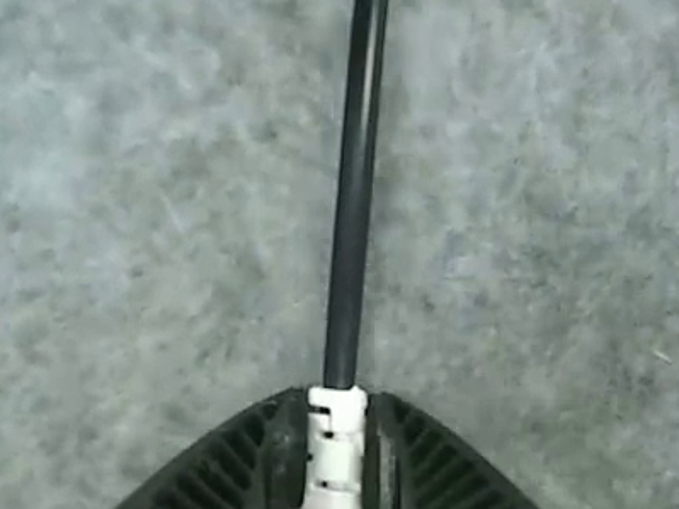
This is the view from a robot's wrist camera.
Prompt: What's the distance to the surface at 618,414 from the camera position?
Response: 13.7 cm

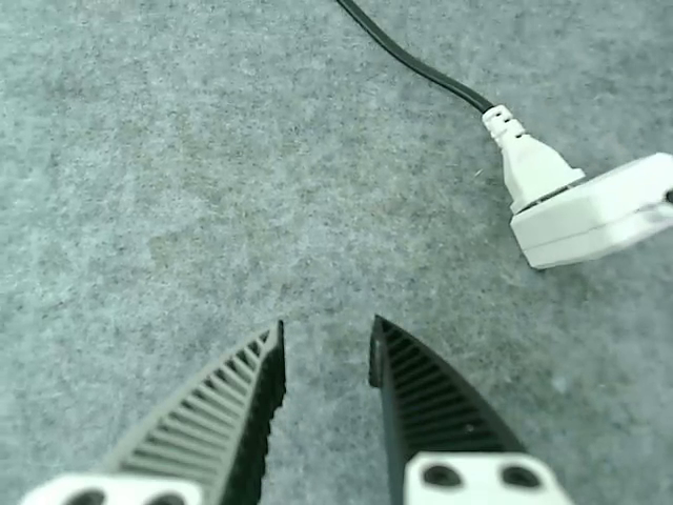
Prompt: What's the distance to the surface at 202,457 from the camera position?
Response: 8.3 cm

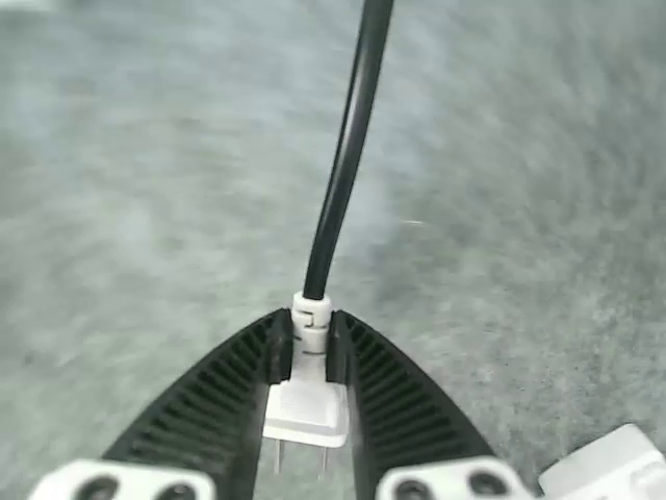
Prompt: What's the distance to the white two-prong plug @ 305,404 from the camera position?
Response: 12.6 cm

